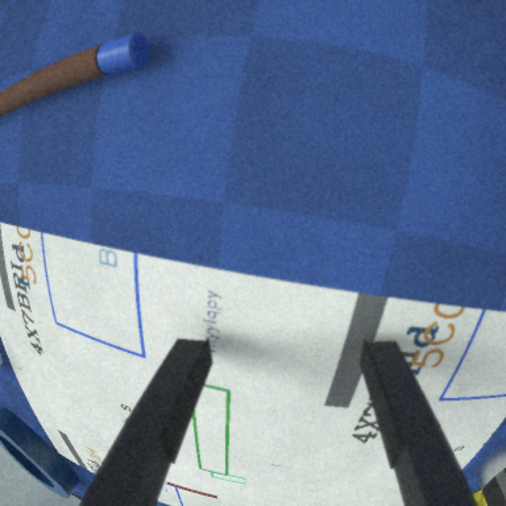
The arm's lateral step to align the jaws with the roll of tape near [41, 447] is 0.218 metres to the left.
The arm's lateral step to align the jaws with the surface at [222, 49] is 0.018 metres to the left.
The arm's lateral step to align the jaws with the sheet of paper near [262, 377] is 0.008 metres to the left.
